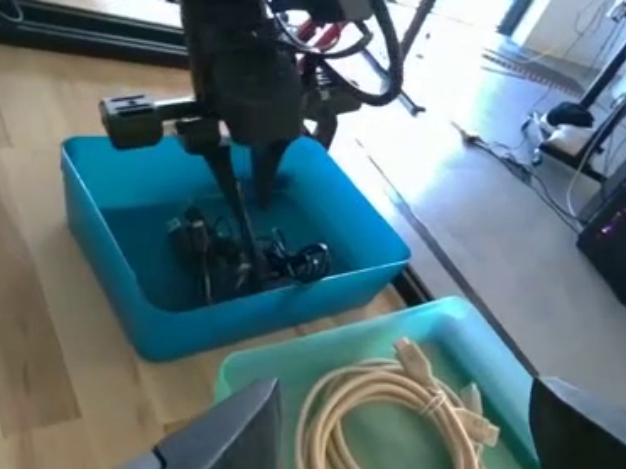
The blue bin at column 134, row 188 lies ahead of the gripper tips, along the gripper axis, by 393 millimeters.
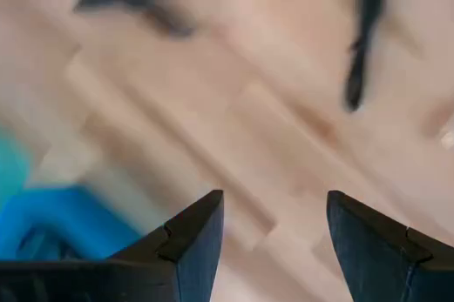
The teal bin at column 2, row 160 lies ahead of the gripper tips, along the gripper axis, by 191 millimeters.
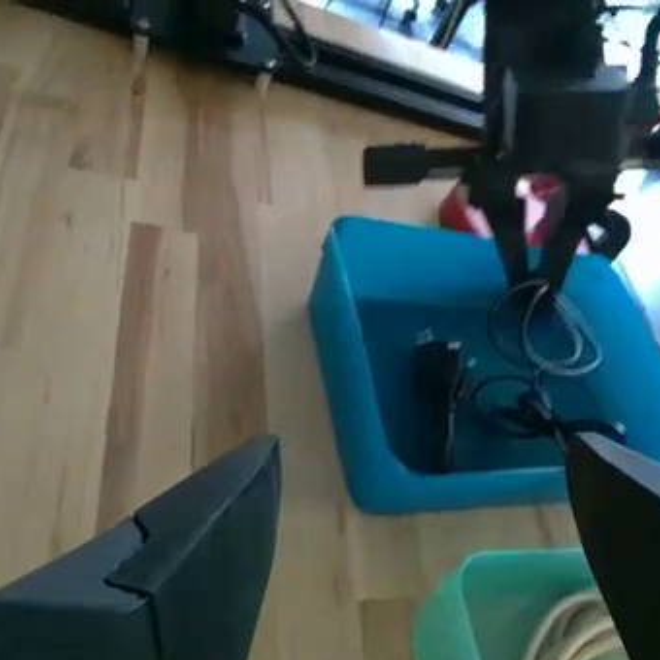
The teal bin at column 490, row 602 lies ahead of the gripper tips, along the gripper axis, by 194 millimeters.
